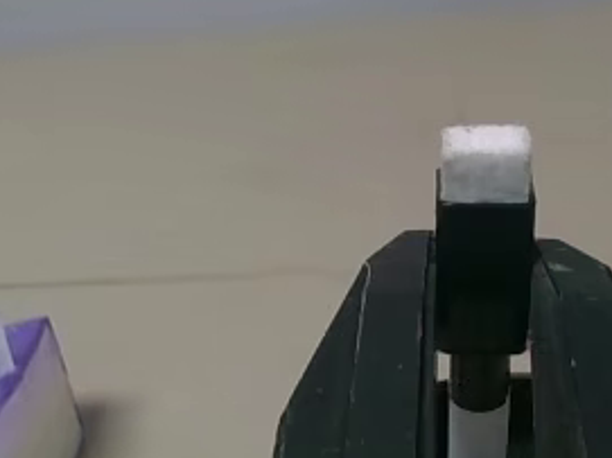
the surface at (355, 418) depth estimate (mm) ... 89
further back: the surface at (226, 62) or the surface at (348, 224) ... surface at (226, 62)
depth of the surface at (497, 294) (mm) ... 117
